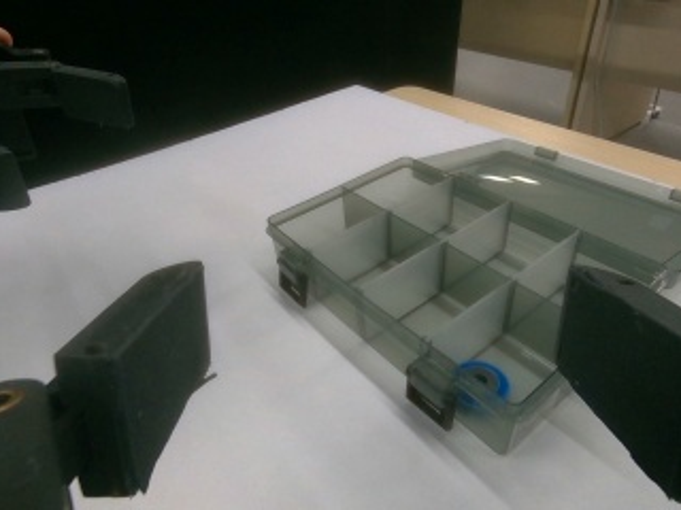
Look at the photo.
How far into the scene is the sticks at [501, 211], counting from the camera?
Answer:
no sticks in view
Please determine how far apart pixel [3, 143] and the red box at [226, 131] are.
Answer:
not visible
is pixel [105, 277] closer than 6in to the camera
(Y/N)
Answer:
N
